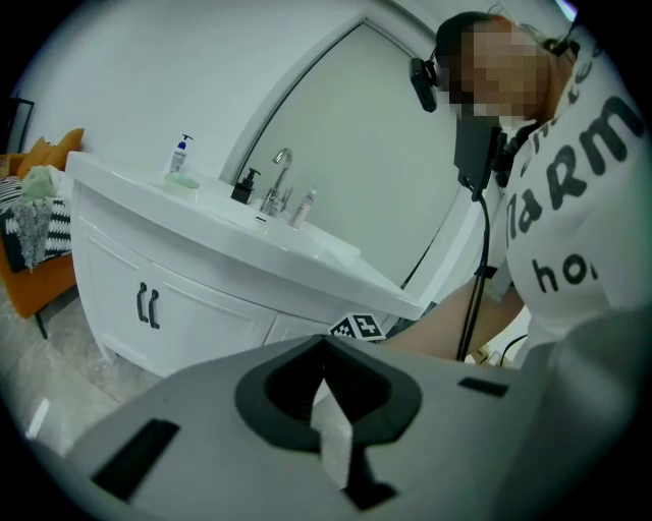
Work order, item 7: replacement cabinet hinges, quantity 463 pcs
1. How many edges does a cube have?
Twelve edges
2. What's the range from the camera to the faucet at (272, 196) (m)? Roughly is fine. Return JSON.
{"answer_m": 0.57}
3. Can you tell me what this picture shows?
A fisheye view from a gripper shows a person with a blurred face and a white printed shirt beside a white vanity with a sink, bottles and a large mirror.
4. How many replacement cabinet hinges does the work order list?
The work order lists 463 pcs.
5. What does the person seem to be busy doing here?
They seem to be using a hand-held gripper near a sink, though the exact task isn't clear.
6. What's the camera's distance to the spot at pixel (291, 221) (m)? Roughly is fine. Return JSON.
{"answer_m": 0.62}
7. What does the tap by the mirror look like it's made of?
It looks like shiny, chrome-like metal.
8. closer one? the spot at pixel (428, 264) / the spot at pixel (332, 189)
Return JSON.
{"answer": "spot at pixel (332, 189)"}
